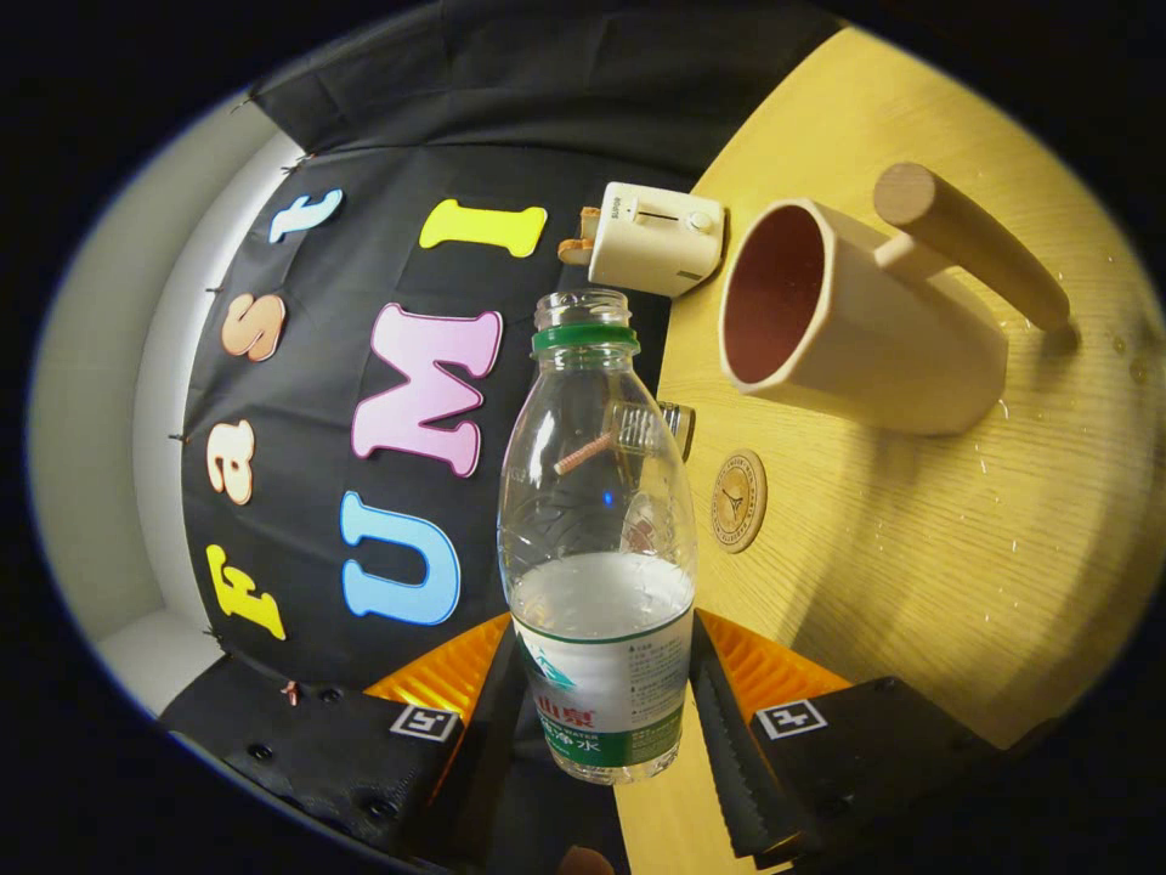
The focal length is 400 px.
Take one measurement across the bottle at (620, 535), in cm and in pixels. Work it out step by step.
Real size ≈ 5.7 cm
Opposite edges: (497, 535), (695, 535)
Apparent size = 695 - 497 = 198 px
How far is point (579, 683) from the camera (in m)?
0.100
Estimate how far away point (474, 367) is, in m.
0.720
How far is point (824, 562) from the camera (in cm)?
23.5
